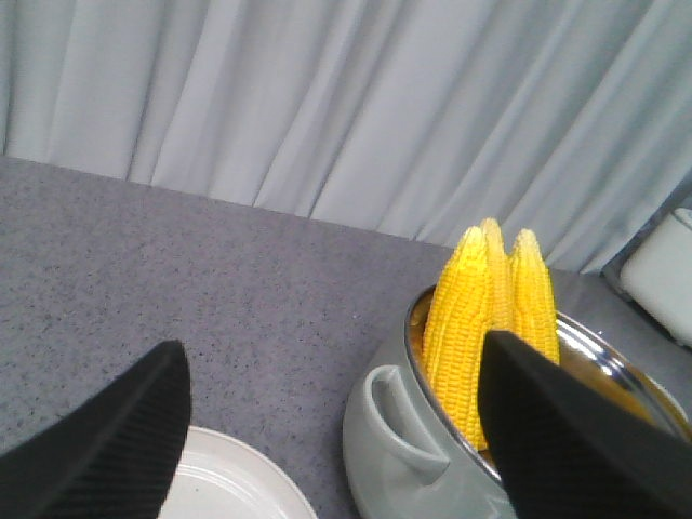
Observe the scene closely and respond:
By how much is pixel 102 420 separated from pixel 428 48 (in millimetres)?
632

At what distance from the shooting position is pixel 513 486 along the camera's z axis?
0.104 meters

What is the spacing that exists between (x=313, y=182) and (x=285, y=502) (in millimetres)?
444

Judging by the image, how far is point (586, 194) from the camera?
875mm

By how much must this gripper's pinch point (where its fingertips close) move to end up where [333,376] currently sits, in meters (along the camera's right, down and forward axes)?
(0.000, 0.103, 0.388)

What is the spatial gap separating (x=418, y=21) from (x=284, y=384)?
436 mm

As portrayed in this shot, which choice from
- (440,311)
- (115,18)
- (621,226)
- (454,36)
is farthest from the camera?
(621,226)

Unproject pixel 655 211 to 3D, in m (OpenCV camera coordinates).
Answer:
(0.538, -0.043, 0.905)

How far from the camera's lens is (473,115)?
0.734m

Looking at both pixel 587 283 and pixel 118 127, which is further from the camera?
pixel 587 283

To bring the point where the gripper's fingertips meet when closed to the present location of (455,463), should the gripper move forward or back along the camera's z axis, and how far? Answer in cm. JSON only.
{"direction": "forward", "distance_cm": 18.8}

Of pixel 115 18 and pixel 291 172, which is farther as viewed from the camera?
pixel 291 172

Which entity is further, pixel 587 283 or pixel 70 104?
pixel 587 283

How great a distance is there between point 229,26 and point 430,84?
0.254 m

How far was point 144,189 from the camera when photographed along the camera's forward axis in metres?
0.652

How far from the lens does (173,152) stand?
64.4cm

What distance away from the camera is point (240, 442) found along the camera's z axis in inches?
14.84

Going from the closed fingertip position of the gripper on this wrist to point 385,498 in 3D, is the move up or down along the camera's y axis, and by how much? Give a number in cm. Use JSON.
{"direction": "down", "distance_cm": 13.8}

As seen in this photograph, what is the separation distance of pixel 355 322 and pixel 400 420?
0.257 metres

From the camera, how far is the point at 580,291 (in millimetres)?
903

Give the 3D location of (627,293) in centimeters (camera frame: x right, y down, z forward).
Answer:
(51.1, 9.9, 94.1)

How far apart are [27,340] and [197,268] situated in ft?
0.595

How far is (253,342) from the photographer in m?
0.508

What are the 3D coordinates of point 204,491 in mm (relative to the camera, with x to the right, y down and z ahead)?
(-86, 170, 360)

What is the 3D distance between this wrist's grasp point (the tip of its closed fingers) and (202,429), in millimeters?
290

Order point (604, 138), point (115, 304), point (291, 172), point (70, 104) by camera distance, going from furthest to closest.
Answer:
point (604, 138) → point (291, 172) → point (70, 104) → point (115, 304)

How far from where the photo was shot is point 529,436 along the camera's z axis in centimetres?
9.6
